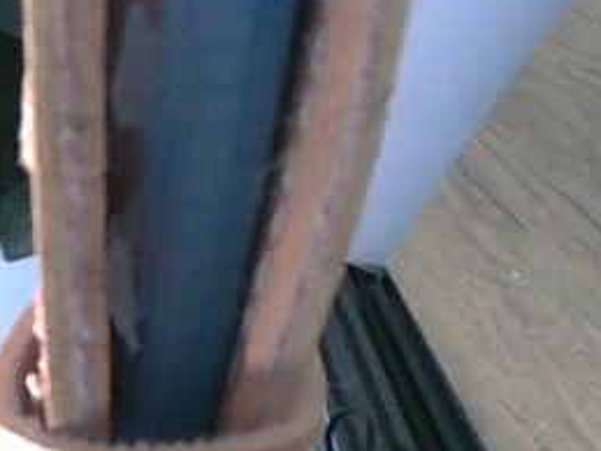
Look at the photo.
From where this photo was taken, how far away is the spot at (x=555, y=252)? 516 mm
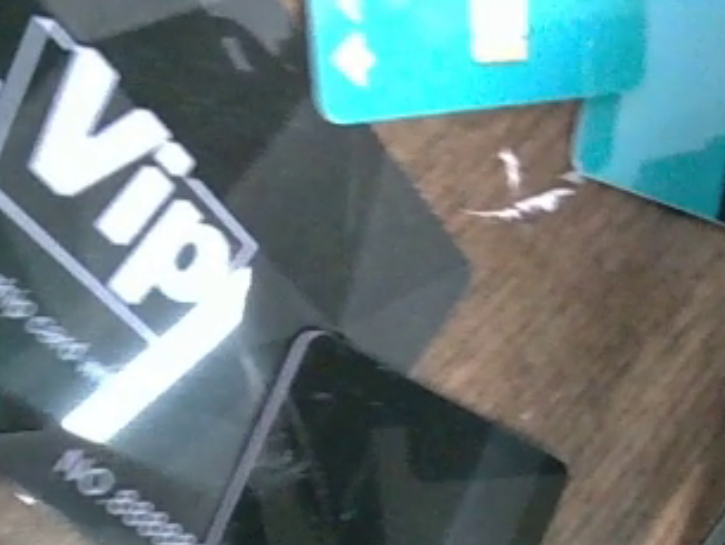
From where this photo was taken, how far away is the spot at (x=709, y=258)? 153 mm
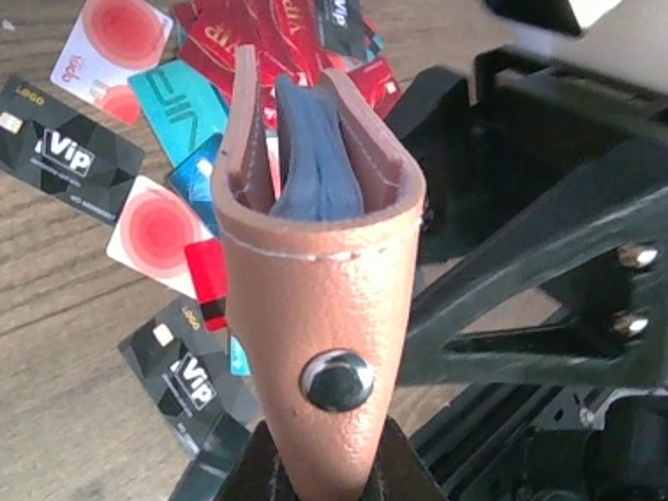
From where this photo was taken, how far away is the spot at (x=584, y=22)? 167 mm
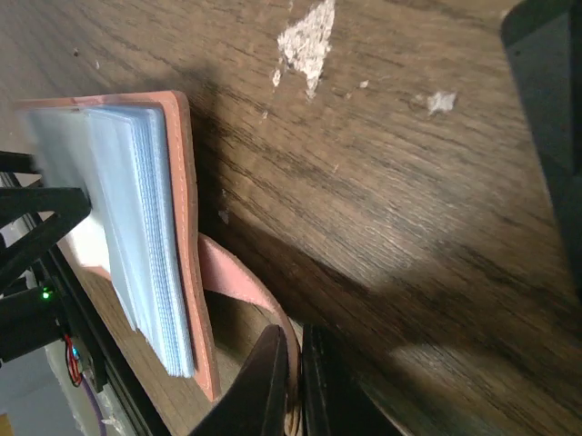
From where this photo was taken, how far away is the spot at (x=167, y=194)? 106 mm
